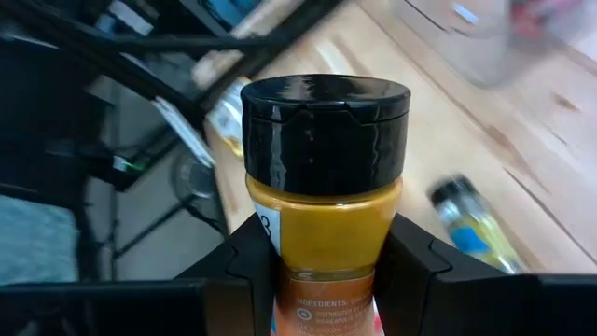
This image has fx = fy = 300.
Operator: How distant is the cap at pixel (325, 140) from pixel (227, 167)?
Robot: 50.8 cm
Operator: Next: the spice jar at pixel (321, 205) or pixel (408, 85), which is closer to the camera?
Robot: The spice jar at pixel (321, 205)
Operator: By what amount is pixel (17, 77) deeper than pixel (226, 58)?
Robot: 187.4 cm
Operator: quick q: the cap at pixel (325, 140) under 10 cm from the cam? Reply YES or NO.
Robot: YES
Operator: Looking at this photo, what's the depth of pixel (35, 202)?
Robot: 217.3 cm
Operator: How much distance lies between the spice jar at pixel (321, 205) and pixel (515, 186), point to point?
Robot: 32.2 cm
